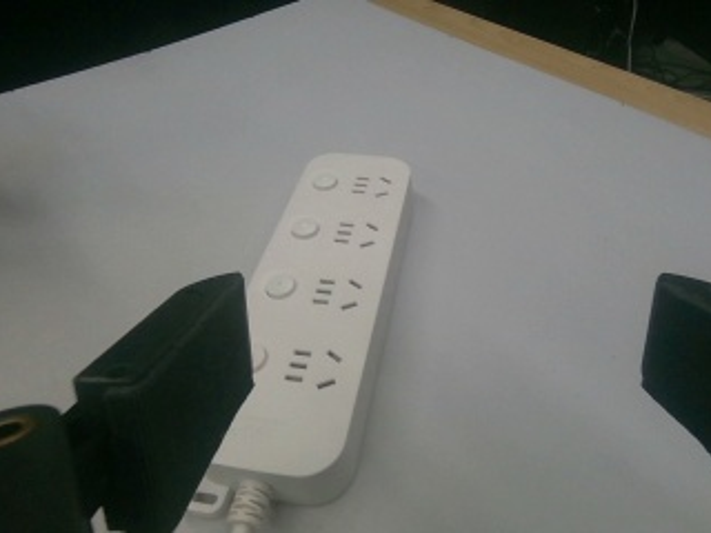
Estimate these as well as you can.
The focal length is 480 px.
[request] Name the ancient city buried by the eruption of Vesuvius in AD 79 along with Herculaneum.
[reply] Pompeii
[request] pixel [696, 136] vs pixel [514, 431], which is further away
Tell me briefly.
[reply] Pixel [696, 136], it's more distant.
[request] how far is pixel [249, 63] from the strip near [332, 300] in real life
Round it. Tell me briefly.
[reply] Estimated: 36 cm.
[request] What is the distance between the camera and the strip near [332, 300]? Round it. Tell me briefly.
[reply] Roughly 24 cm.
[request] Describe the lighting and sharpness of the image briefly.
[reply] dim lighting, slightly soft and grainy
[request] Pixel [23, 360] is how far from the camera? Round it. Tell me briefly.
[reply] 27 cm, roughly.
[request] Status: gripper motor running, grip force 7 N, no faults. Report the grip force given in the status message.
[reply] 7 N
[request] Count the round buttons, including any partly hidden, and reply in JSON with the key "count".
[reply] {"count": 4}
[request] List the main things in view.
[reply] power strip, table, gripper fingers, wooden edge
